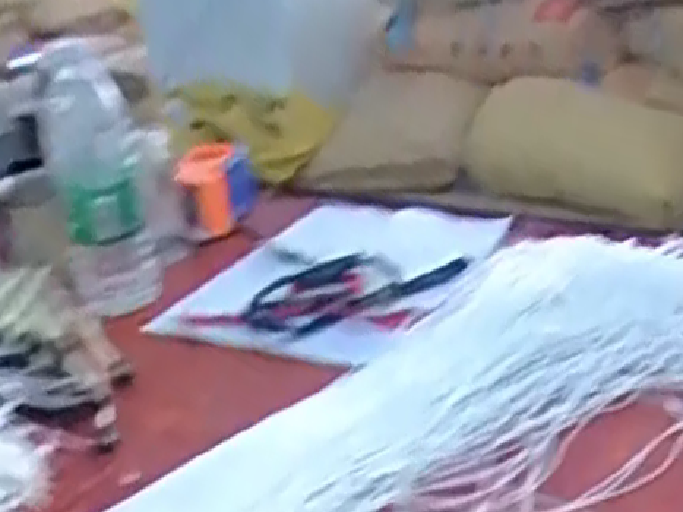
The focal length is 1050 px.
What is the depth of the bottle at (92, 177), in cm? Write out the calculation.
Edge pixels: (65, 40), (125, 314)
Actual size ≈ 22.3 cm
Size in the image = sqrt((125 - 65)^2 + (314 - 40)^2) = 280 px
Depth = focal length * actual size / size in the image = 1050 * 22.3 / 280 = 83.6 cm
